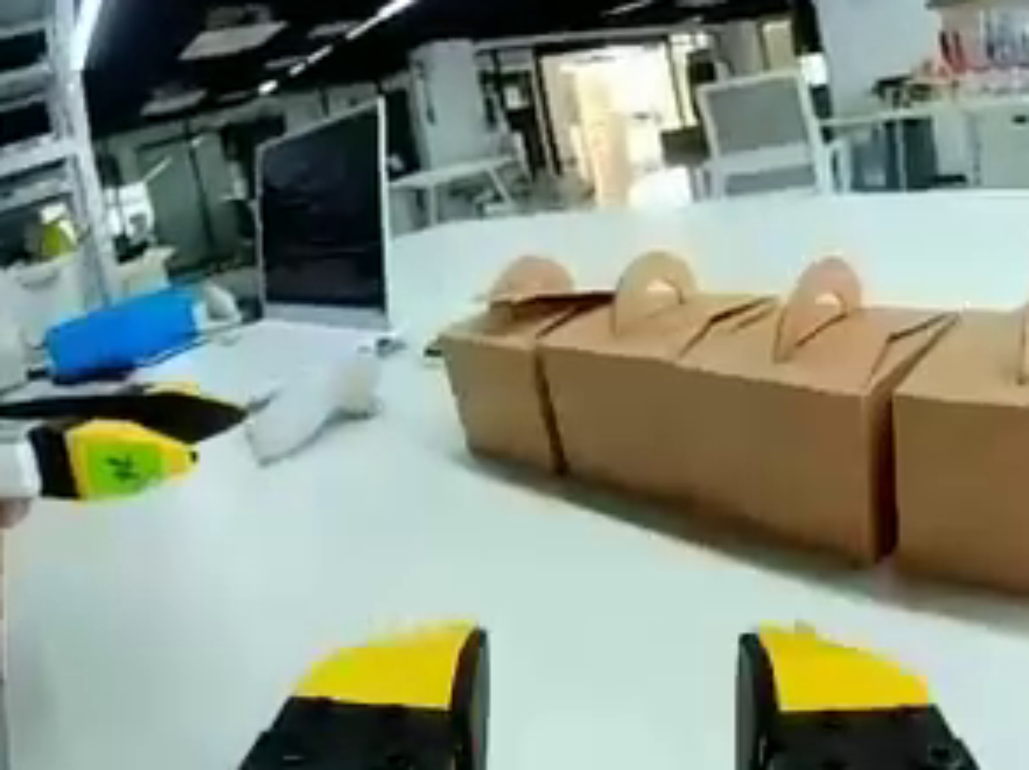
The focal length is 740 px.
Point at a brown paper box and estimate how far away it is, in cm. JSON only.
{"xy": [617, 390], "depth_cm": 36.5}
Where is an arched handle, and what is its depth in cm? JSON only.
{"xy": [827, 292], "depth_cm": 32.6}
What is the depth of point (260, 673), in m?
0.27
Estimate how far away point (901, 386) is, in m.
0.26
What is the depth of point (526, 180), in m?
5.35
